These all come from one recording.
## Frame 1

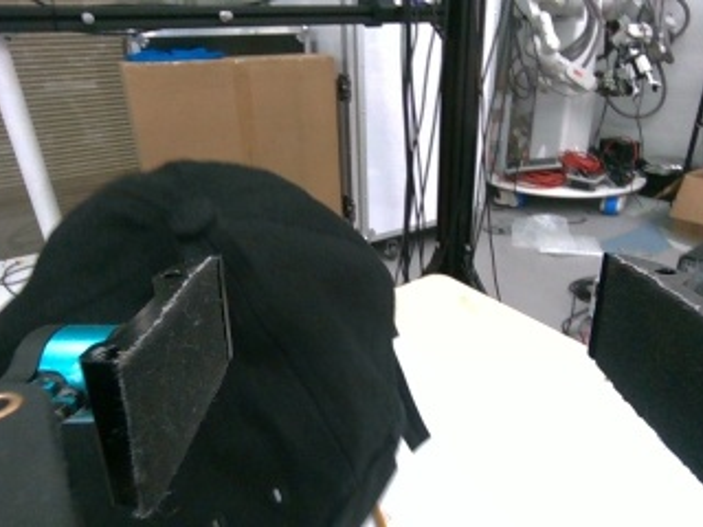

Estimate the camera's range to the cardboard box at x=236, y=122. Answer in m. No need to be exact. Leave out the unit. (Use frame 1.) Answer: 1.7
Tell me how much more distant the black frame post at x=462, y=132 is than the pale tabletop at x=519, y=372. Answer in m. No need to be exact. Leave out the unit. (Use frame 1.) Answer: 0.9
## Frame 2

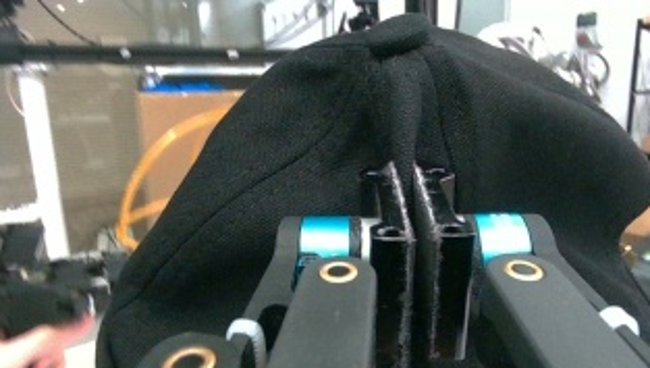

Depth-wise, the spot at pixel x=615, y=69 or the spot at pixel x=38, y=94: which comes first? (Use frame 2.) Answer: spot at pixel x=38, y=94
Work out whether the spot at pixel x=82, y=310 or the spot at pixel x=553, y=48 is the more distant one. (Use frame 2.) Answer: spot at pixel x=553, y=48
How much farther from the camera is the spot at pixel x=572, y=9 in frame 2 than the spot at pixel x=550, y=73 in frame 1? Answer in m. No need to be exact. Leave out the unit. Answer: 0.8
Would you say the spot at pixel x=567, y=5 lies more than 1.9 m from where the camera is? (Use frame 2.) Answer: yes
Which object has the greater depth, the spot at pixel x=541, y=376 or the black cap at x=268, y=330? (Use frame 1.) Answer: spot at pixel x=541, y=376
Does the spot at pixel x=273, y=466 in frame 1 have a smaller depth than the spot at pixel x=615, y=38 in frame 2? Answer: yes
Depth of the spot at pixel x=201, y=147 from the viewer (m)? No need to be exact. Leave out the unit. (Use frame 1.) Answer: 1.7
